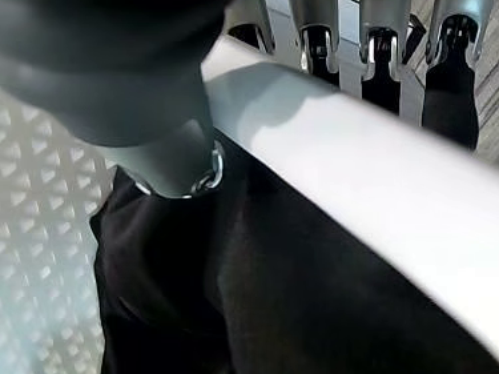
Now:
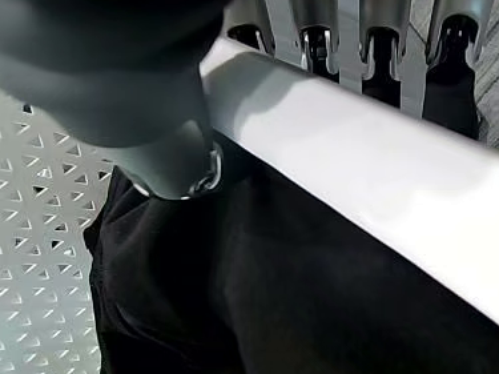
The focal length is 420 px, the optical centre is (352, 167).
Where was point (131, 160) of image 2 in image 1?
on the gripper
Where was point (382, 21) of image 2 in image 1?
on the gripper
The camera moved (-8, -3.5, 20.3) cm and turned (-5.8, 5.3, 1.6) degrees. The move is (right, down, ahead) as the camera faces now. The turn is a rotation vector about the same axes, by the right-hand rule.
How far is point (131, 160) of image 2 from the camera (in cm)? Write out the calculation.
Same point in image 1: it moves with the camera, so can't triangulate
Depth ≈ 7.7 cm
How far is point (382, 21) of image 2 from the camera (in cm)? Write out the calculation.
Same point in image 1: it moves with the camera, so can't triangulate
Depth ≈ 12.2 cm
